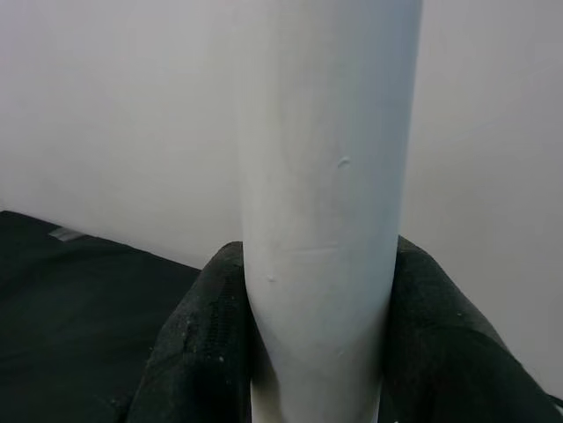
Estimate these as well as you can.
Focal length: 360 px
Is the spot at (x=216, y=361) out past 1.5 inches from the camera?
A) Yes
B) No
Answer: A
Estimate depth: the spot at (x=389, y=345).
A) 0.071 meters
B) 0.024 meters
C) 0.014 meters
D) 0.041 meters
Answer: A
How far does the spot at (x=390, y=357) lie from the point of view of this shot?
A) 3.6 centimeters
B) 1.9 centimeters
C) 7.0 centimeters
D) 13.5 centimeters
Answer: C
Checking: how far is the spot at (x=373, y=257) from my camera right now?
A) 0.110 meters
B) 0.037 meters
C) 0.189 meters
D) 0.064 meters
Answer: D
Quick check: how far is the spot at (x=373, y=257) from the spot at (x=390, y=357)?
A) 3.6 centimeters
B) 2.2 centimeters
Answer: B
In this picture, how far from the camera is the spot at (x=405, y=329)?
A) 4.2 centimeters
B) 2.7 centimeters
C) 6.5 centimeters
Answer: C
